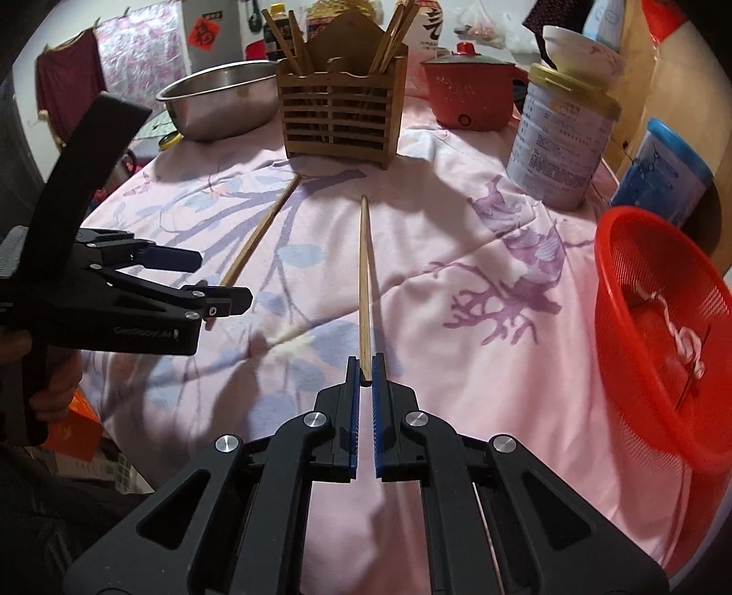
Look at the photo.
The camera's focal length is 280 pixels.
1. Tell which is farther away: the slatted wooden utensil holder at pixel (341,124) or the red pot at pixel (471,96).
1. the red pot
2. the slatted wooden utensil holder
1.
2. Tell which is farther away: the spot at (567,126) or the spot at (492,413).
1. the spot at (492,413)
2. the spot at (567,126)
2.
3. Tell which is farther away: the white tin at pixel (563,137) or the spot at (400,397).
1. the white tin at pixel (563,137)
2. the spot at (400,397)
1.
4. Tell which is farther away: the spot at (231,449) or the spot at (314,356).
1. the spot at (231,449)
2. the spot at (314,356)
2.
5. Tell which is farther away: the spot at (459,67) or the spot at (486,296).
1. the spot at (486,296)
2. the spot at (459,67)
2.
6. Estimate the true distance between the red pot at pixel (471,96) and the white tin at pixel (563,137).
1. 0.028 m
2. 0.052 m
3. 0.098 m
4. 0.186 m
4.
7. Using depth, how far is the spot at (567,126) from the spot at (231,449)?
1. 0.081 m
2. 0.176 m
3. 0.383 m
3.
